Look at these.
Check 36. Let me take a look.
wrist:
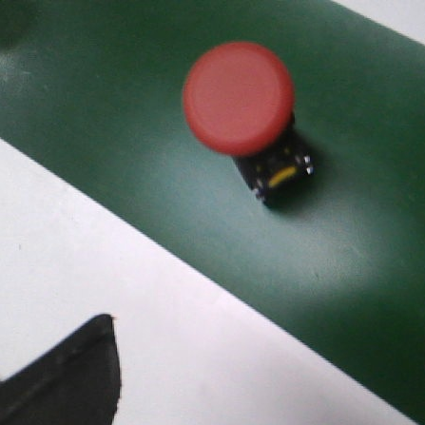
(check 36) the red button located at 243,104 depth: 148 mm.
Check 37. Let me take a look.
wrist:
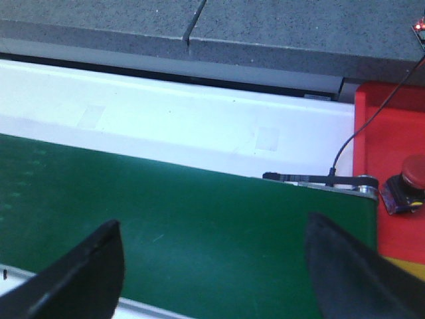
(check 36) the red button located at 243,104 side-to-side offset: Left by 11 mm.
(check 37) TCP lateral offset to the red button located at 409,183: Right by 199 mm.
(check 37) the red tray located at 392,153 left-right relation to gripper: Right.
